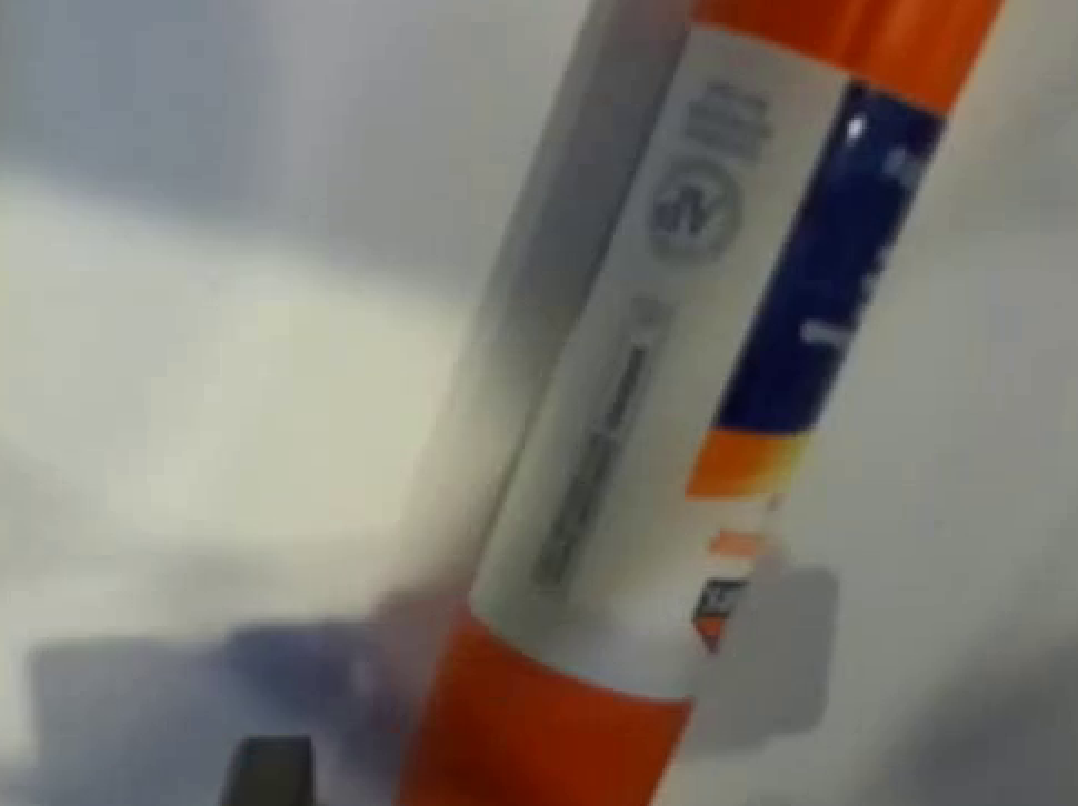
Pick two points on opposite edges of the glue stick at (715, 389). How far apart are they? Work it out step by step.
Physical span ≈ 2.5 cm
Opposite edges: (574, 328), (814, 432)
Span in the image = sqrt((814 - 574)^2 + (432 - 328)^2) = 262 px
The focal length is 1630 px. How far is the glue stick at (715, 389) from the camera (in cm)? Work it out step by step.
Distance from the camera = focal length * physical span / span in the image = 1630 * 2.5 / 262 = 15.6 cm
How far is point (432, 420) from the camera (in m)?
0.175
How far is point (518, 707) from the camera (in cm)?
16.3
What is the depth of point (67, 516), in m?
0.170
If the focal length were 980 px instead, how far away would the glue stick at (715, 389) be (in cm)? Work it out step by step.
Distance from the camera = focal length * physical span / span in the image = 980 * 2.5 / 262 = 9.4 cm
